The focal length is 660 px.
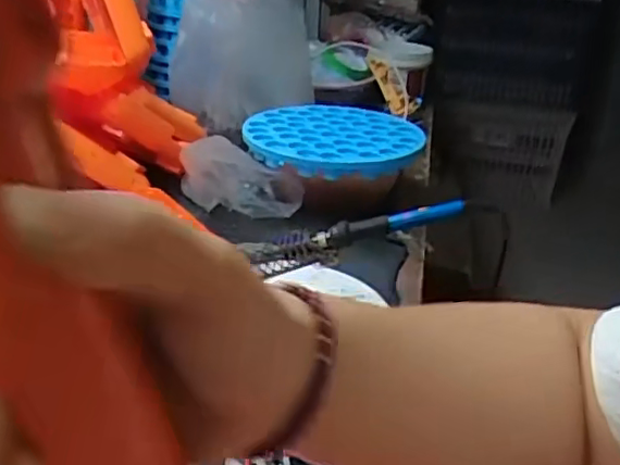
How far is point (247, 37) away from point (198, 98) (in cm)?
17.1

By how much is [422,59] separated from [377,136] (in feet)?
1.71

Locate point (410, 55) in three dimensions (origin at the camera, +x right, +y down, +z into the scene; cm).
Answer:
(19.7, -34.6, 129.7)

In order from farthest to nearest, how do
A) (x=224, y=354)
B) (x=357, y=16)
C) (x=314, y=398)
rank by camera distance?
(x=357, y=16) > (x=314, y=398) > (x=224, y=354)

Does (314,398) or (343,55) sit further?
(343,55)

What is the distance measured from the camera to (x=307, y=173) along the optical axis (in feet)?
2.49

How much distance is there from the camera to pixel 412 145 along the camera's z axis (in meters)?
0.81

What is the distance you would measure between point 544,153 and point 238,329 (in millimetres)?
2542

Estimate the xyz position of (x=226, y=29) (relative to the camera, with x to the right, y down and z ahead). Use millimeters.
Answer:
(-122, -297, 971)

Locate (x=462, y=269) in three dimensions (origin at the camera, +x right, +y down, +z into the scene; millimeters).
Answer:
(412, 101, 1790)

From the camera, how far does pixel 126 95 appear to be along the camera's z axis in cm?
79.6

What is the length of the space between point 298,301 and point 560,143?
256.8 cm

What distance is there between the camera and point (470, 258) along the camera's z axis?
1782 mm

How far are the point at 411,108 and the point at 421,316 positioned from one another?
97.5cm

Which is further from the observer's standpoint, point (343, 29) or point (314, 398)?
point (343, 29)

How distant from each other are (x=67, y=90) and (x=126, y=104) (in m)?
0.07

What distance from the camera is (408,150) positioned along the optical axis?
2.594 ft

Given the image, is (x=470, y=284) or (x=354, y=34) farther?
(x=470, y=284)

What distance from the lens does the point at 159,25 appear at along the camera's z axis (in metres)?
1.22

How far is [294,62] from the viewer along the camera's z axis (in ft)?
3.58

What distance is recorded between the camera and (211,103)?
3.733ft

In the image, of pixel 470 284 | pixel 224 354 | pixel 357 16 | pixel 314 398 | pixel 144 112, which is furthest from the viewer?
pixel 470 284

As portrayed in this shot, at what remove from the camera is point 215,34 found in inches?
38.39
